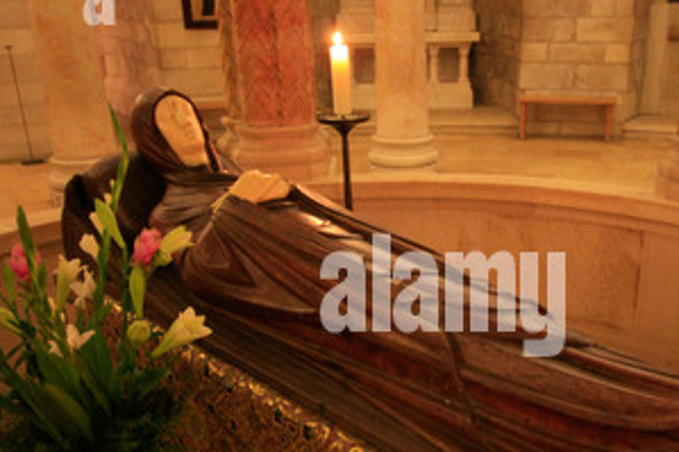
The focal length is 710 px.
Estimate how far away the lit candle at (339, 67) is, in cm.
255.7
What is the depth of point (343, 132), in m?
2.551
